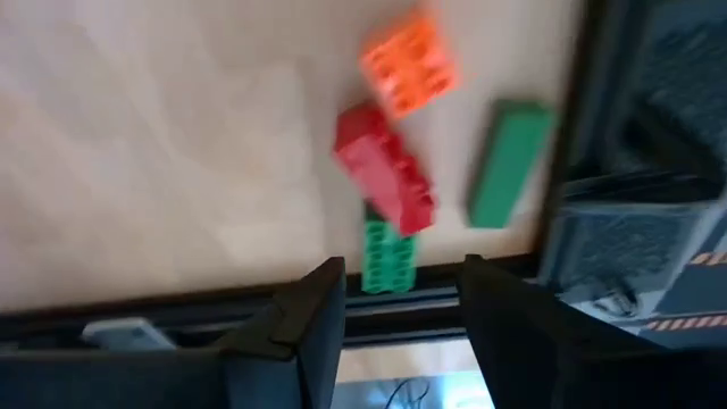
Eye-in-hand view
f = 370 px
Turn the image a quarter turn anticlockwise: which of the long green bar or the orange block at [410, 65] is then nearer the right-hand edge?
the long green bar

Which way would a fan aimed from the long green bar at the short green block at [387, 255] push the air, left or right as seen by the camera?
left

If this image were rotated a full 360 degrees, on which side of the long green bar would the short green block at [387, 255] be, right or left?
left

